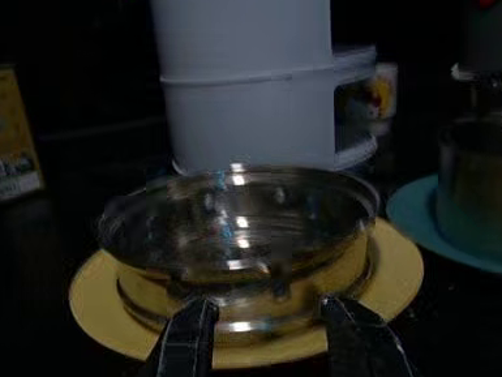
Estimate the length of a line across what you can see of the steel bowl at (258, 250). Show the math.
True span ~ 14.0 cm
Edges: (118, 278), (369, 229)
Apparent span = sqrt((369 - 118)**2 + (278 - 229)**2) = 256 px
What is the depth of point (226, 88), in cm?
49.9
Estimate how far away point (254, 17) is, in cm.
47.0
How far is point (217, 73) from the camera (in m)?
0.497
